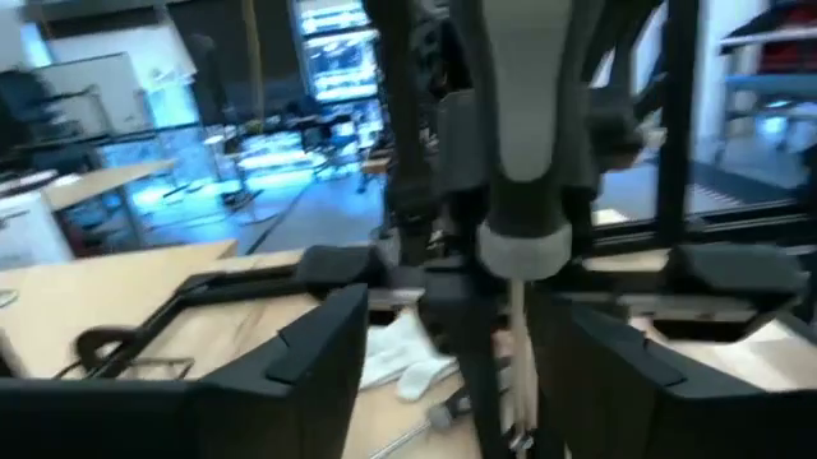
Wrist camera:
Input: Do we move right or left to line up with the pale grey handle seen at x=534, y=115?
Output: right
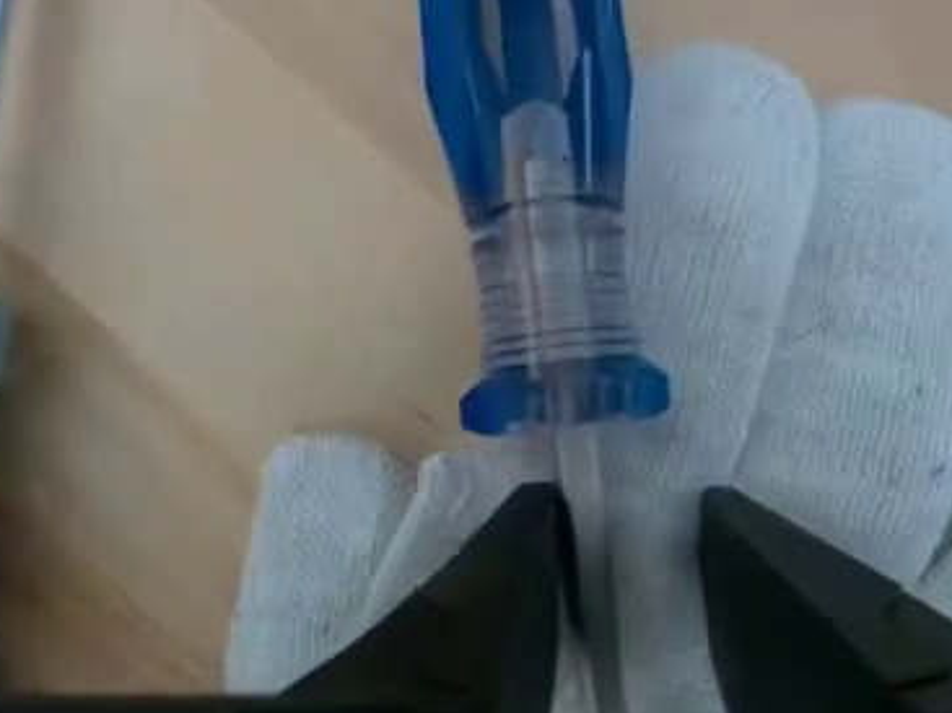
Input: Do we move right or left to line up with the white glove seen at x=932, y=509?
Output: right
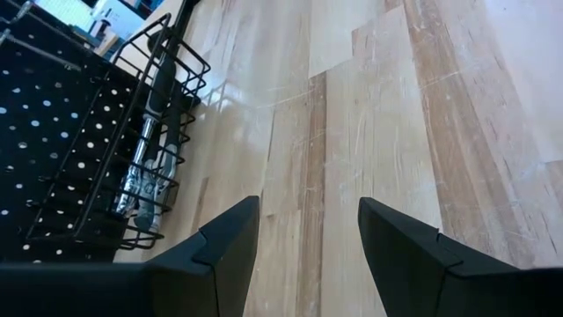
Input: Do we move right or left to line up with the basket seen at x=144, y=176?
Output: left
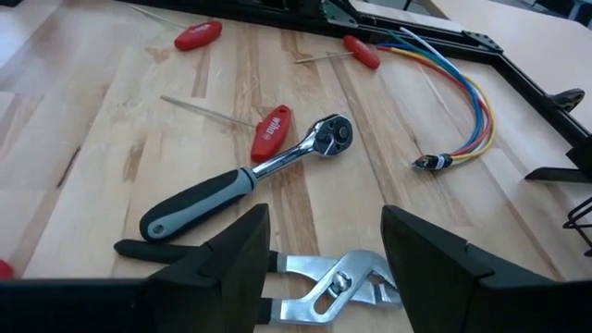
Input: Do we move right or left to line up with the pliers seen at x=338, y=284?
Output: right
